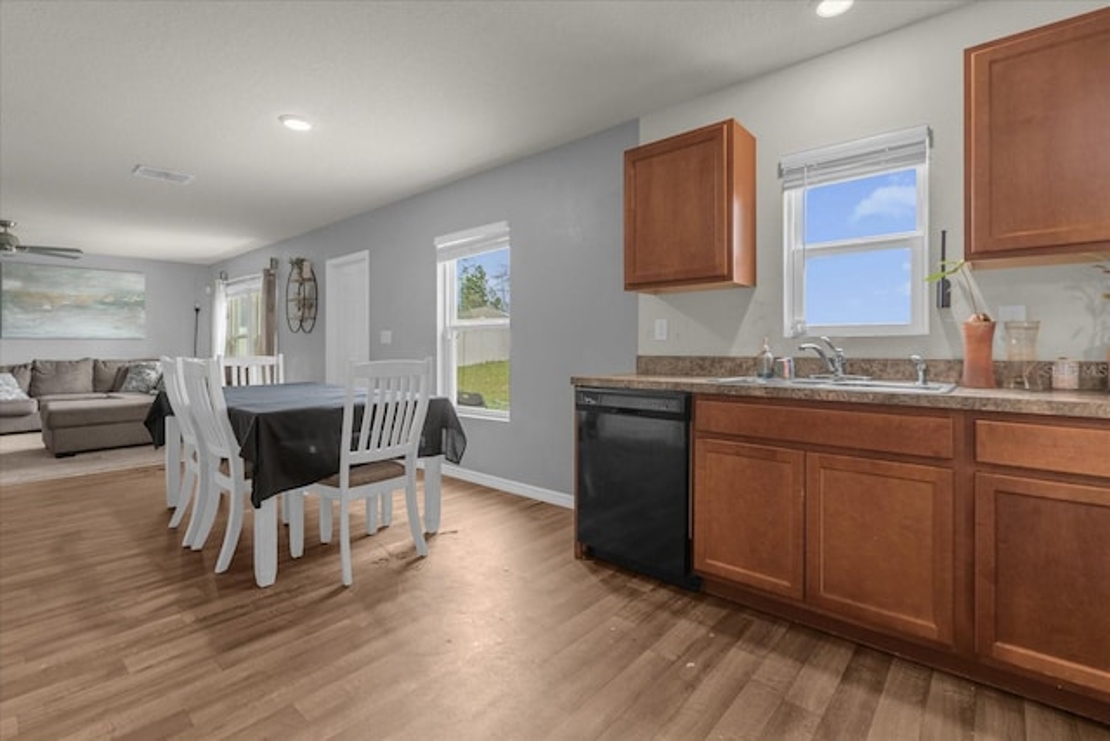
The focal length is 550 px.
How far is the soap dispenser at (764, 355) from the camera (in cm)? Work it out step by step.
Opposite edges: (766, 338), (764, 379)
Real size ≈ 18.9 cm
Size in pixels = √((766 − 764)² + (379 − 338)²) = 41 px
Distance from the camera = focal length × real size ÷ size in pixels = 550 × 18.9 ÷ 41 = 253.5 cm
